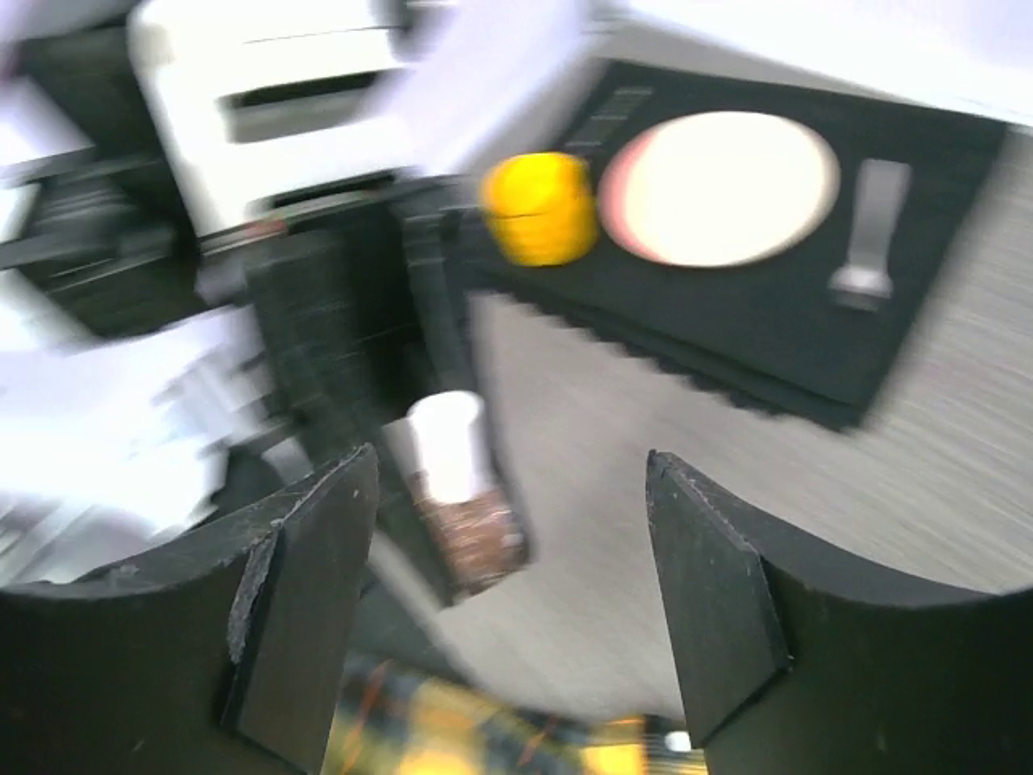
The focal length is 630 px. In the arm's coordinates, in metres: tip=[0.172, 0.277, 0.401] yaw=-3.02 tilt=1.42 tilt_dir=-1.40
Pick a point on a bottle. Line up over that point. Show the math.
Bottle: at (460, 486)
Spot straight below the gripper: (679, 666)
Gap right in the picture ≈ -0.023 m
Gap up in the picture ≈ 0.008 m
Picture right, in the arm's axes = (cos(yaw), sin(yaw)) = (cos(-3.02), sin(-3.02)) = (-0.993, -0.121)
Picture up, in the arm's axes = (-sin(yaw), cos(yaw)) = (0.121, -0.993)
Move = gap right × picture right + gap up × picture up = -0.023 × (-0.993, -0.121) + 0.008 × (0.121, -0.993) = (0.024, -0.005) m
Goal = tip + move = (0.172, 0.277) + (0.024, -0.005) = (0.196, 0.272) m
Distance to move = √(0.024² + (-0.005)²) = 0.025 m
Already lined up (within 0.02 m)? 0.025 ≥ 0.02, so no
